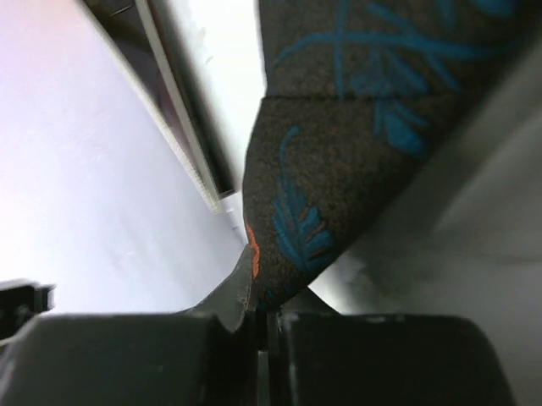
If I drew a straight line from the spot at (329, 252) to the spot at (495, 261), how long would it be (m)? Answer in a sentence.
The segment joining the spot at (329, 252) and the spot at (495, 261) has a length of 0.035 metres.

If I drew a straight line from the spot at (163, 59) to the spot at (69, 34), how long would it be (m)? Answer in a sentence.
The segment joining the spot at (163, 59) and the spot at (69, 34) has a length of 0.355 metres.

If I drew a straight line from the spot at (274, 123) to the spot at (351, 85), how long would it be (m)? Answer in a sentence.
The segment joining the spot at (274, 123) and the spot at (351, 85) has a length of 0.023 metres.

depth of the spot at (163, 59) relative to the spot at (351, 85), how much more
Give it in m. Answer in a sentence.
From the camera, the spot at (163, 59) is more distant than the spot at (351, 85) by 0.186 metres.

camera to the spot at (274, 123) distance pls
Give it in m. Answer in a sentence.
Relative to the camera, the spot at (274, 123) sits at a depth of 0.079 metres.

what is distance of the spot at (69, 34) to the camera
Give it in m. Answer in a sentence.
The photo places the spot at (69, 34) at a depth of 0.486 metres.

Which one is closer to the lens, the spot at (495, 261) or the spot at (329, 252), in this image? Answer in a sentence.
Comparing how far the spot at (495, 261) and the spot at (329, 252) are from the camera, the nearer is the spot at (495, 261).

